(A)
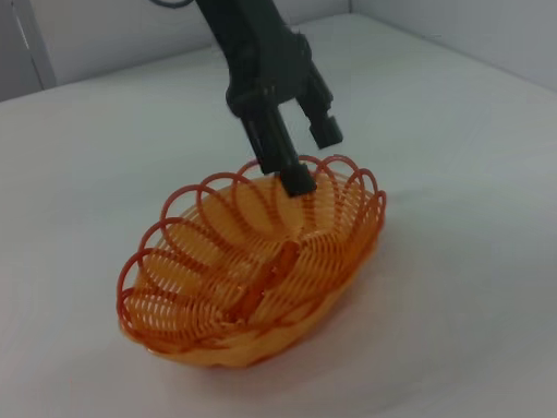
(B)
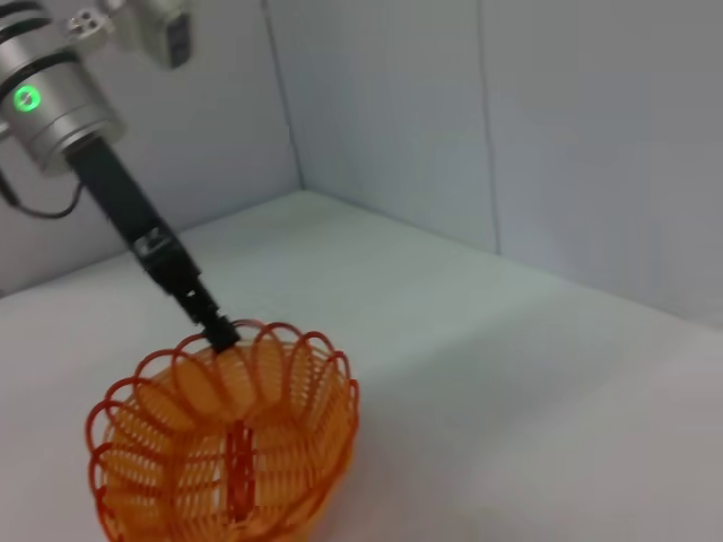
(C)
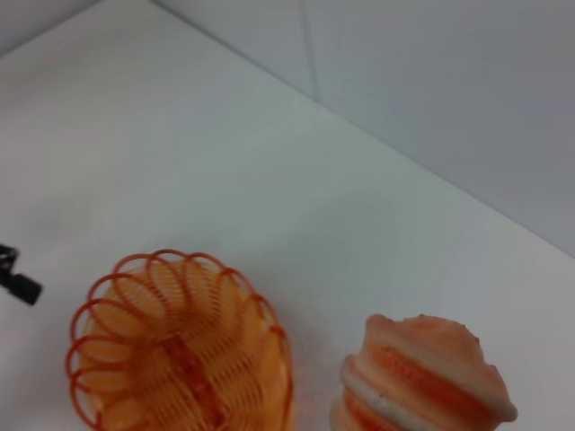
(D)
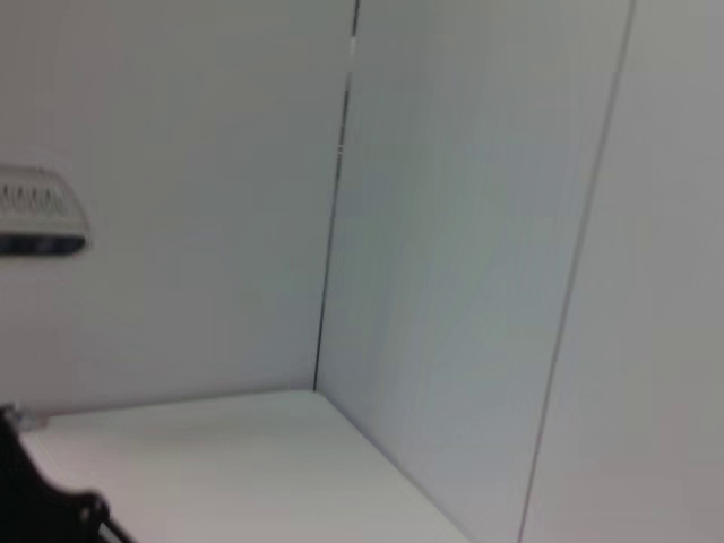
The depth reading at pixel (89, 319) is 28.9 inches.
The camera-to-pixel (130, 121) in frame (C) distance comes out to 23.3 inches.
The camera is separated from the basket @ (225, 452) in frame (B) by 16.3 inches.
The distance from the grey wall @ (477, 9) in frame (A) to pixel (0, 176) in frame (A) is 19.1 inches.
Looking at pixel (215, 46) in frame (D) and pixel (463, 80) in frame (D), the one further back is pixel (215, 46) in frame (D).
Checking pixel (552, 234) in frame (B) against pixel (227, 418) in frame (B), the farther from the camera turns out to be pixel (552, 234) in frame (B).
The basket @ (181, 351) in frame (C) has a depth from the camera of 15.5 inches.
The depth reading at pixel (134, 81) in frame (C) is 25.0 inches.
